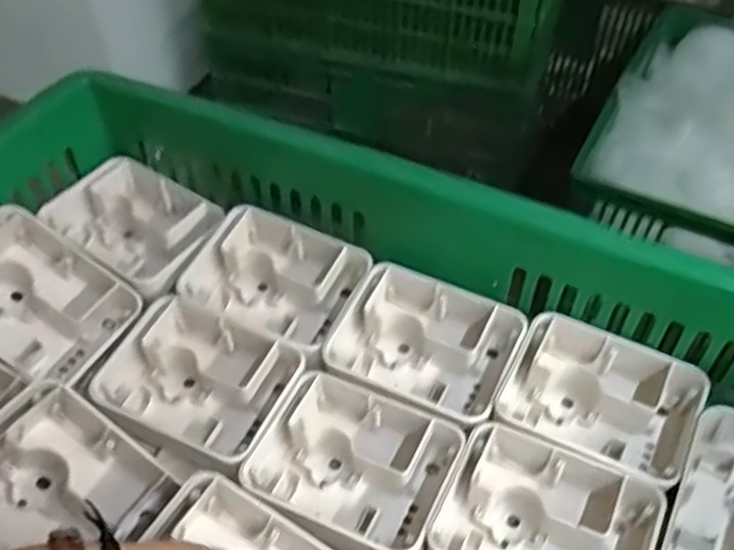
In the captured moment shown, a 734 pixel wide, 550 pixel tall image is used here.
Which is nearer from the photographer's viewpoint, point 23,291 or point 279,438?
point 279,438

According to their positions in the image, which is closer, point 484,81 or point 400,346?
point 400,346

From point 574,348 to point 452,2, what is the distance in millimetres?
884

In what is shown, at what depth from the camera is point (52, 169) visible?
60.7cm

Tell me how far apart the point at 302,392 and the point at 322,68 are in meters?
1.018

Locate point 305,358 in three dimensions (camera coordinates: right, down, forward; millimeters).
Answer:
(-43, 61, 519)

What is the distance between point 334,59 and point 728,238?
752 mm

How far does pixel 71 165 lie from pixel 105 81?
75mm

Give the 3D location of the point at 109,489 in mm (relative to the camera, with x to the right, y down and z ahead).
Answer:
(-170, 143, 476)

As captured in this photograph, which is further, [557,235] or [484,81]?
[484,81]

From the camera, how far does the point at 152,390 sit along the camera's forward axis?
53.1 cm

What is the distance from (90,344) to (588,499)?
37.9cm

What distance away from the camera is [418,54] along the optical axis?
1.330 m

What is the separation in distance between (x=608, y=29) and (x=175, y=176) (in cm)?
130.3

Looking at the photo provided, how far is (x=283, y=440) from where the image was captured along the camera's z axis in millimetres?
495

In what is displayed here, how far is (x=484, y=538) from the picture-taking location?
1.490ft

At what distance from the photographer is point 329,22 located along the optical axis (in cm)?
135.1

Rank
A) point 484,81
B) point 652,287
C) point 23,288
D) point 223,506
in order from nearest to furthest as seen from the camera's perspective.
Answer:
point 223,506
point 652,287
point 23,288
point 484,81

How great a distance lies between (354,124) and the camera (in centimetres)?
144.1

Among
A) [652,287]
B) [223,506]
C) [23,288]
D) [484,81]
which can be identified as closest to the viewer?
[223,506]

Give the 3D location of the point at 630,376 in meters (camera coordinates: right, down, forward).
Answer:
(0.192, 0.074, 0.522)

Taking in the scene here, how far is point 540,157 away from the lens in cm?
183.8

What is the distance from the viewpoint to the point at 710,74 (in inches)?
52.52
